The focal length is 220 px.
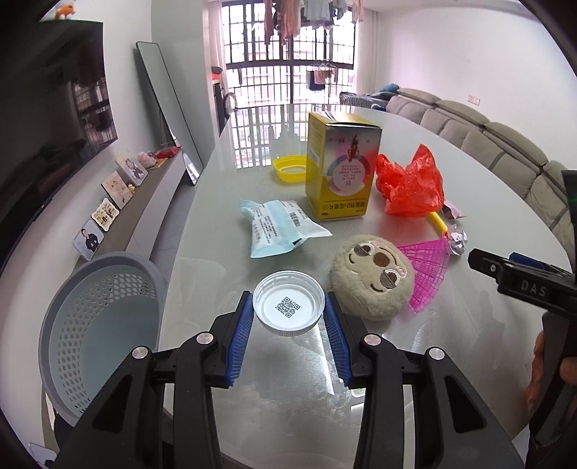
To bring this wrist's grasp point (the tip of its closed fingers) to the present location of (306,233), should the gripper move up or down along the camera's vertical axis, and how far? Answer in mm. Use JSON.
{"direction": "up", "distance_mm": 43}

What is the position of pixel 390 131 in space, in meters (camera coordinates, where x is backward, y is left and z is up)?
(-0.618, -0.339, 0.367)

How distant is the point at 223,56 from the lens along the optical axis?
2491mm

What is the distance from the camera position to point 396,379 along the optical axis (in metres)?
0.050

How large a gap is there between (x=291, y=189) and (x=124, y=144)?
148.5 centimetres

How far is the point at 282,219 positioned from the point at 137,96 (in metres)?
1.917

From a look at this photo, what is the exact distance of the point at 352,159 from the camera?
214 millimetres

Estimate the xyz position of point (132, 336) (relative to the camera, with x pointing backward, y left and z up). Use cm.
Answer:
(-33.5, 31.5, -19.1)

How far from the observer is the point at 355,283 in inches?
6.11

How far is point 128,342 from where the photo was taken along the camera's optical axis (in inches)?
13.06

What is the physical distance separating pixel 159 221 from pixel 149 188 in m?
0.212

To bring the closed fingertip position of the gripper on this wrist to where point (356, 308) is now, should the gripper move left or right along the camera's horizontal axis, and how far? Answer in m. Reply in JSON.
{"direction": "right", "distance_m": 0.051}

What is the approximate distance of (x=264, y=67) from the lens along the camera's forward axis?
291.2cm

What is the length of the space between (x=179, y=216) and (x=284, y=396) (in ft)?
5.348

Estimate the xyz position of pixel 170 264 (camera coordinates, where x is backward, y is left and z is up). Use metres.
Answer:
(-1.168, 0.693, -0.132)

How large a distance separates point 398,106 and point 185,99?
251.9 cm

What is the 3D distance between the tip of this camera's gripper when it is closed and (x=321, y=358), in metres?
0.064

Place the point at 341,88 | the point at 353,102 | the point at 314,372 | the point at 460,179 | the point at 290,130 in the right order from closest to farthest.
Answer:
the point at 314,372 < the point at 460,179 < the point at 290,130 < the point at 353,102 < the point at 341,88

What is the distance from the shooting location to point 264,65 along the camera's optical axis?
2.880 meters

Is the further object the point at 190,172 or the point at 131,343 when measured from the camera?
the point at 190,172

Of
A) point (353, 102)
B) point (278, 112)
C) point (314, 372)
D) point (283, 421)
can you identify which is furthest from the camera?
point (353, 102)

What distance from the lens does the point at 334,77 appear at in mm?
3079

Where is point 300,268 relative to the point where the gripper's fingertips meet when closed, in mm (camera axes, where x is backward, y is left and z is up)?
(-86, -13, 9)

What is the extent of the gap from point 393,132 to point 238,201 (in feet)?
1.970

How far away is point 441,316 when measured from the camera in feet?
0.550

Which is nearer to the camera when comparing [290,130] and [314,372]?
[314,372]

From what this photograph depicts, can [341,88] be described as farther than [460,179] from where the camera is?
Yes
